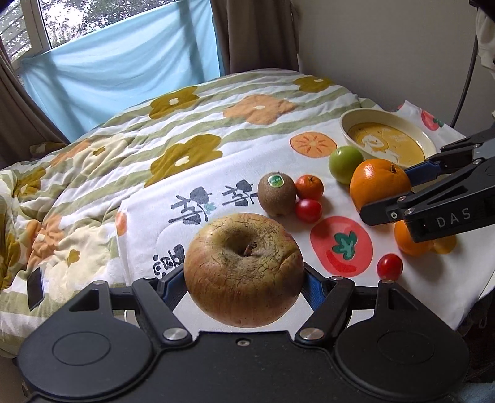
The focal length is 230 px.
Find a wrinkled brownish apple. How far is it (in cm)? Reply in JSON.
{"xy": [244, 266], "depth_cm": 10.9}
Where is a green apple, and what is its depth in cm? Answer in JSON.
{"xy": [344, 160], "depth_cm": 28.7}
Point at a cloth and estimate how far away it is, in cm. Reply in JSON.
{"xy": [256, 34], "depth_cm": 115.2}
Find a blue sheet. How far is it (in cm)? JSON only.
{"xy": [160, 50], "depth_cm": 113.1}
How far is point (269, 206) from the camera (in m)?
0.275
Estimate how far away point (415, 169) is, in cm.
16.5
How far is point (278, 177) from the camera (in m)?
0.285
